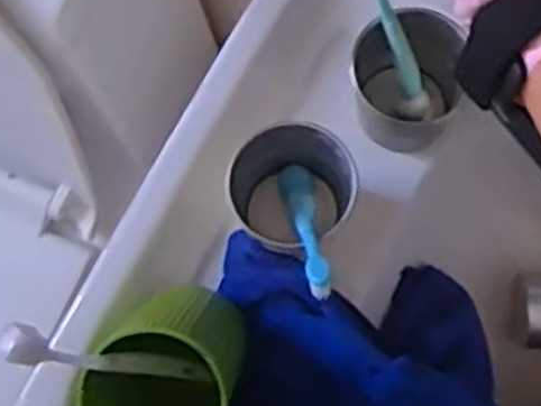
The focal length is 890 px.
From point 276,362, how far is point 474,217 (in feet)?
0.66

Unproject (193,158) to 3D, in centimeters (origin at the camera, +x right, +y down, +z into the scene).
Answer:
(-5.1, -2.9, 59.4)

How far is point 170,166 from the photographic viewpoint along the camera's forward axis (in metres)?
0.59

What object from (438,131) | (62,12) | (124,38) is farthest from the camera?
(124,38)

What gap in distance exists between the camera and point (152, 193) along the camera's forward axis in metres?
0.58

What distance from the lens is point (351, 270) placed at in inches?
23.86

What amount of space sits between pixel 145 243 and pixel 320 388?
0.477 ft

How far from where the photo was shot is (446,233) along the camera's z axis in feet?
2.13

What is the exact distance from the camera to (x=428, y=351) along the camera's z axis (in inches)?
24.14

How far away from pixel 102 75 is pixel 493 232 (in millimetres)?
367

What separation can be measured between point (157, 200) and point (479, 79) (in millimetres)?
300

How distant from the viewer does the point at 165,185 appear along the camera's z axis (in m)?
0.59

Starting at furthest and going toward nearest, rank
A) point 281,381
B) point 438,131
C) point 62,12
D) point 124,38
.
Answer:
point 124,38
point 62,12
point 438,131
point 281,381

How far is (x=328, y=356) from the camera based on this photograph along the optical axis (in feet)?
1.81

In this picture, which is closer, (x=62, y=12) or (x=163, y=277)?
(x=163, y=277)

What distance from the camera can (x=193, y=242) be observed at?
1.959ft

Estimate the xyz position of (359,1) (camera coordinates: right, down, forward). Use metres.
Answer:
(0.062, -0.140, 0.615)

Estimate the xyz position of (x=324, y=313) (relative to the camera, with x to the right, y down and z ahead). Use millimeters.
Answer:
(35, 70, 569)

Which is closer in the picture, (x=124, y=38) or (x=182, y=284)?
(x=182, y=284)

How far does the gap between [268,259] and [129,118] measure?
0.33m

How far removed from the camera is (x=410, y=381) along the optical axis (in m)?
0.56

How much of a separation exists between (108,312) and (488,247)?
29.0 cm

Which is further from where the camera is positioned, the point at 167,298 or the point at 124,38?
the point at 124,38
